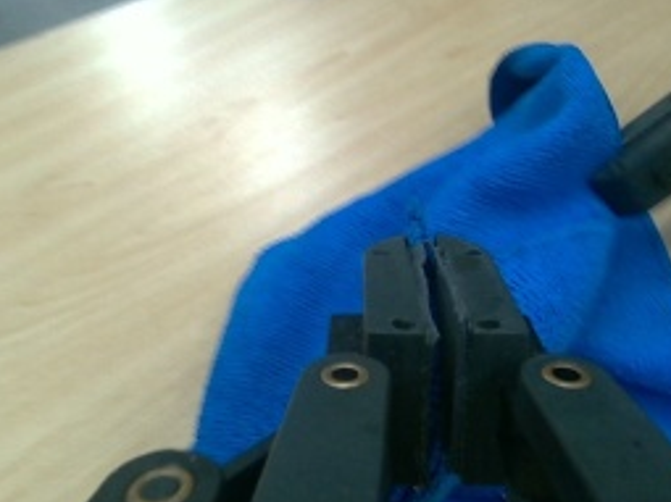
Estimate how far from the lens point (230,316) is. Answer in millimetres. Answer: 179 millimetres
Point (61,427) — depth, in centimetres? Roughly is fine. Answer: 19 centimetres
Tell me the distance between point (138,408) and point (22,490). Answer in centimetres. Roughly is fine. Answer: 4 centimetres
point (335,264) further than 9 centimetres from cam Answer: Yes
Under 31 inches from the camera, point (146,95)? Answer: Yes
